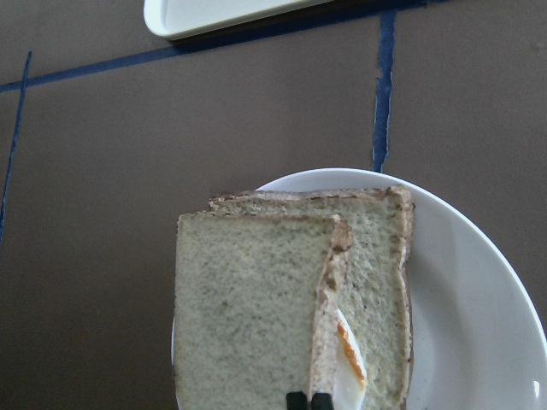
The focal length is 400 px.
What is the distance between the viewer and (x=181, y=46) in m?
0.327

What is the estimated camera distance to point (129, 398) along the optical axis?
11.62 inches

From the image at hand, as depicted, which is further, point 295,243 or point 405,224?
point 405,224

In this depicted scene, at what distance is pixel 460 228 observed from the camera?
0.181m

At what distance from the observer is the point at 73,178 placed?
1.199 ft

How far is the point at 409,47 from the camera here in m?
0.238

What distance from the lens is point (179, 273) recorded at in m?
0.167

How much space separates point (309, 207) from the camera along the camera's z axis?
197 mm

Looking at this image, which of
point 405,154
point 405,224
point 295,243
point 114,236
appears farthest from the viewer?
point 114,236

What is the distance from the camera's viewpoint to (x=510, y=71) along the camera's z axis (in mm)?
211

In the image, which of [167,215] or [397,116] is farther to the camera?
[167,215]

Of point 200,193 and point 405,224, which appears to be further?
point 200,193

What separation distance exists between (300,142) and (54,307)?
0.266 metres

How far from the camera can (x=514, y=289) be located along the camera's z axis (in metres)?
0.168

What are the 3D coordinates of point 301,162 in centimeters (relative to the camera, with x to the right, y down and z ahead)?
(1.8, -2.7, 25.9)

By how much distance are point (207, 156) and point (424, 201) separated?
166mm

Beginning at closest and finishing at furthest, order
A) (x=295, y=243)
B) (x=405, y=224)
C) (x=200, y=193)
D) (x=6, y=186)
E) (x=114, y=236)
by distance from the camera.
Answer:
(x=295, y=243), (x=405, y=224), (x=200, y=193), (x=114, y=236), (x=6, y=186)

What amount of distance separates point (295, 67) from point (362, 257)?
15.1cm

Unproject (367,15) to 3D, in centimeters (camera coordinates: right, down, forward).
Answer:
(5.9, -12.1, 25.4)

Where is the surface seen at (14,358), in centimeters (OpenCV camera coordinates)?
(-24.0, 14.3, 36.3)

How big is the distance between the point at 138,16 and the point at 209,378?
0.328 metres

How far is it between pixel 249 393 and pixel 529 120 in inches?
7.48

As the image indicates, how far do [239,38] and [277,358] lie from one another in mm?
240
